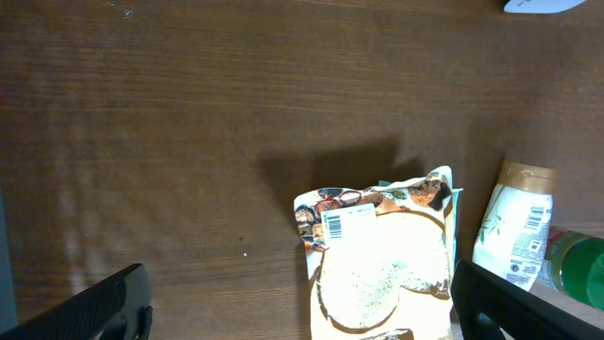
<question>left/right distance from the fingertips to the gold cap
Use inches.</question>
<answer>8.8 inches right</answer>
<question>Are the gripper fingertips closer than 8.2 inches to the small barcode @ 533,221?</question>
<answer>No</answer>
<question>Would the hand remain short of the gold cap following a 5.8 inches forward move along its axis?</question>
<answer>Yes</answer>
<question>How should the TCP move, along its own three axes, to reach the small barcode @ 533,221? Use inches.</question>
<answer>9.2 inches right, 4.3 inches down, 7.2 inches forward</answer>
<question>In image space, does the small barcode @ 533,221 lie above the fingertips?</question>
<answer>Yes</answer>
